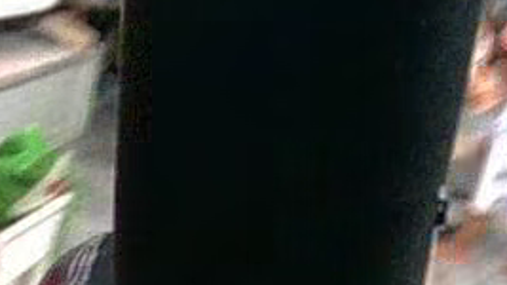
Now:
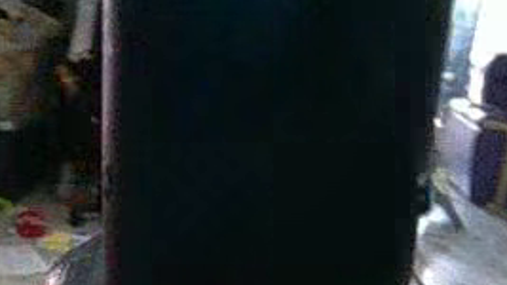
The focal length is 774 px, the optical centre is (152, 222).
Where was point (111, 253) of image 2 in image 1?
on the gripper
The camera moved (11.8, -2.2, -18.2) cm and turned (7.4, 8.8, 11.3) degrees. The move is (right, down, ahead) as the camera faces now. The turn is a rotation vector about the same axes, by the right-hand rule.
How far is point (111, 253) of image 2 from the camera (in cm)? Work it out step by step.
Match in image 1: it moves with the camera, so can't triangulate
Depth ≈ 6.3 cm
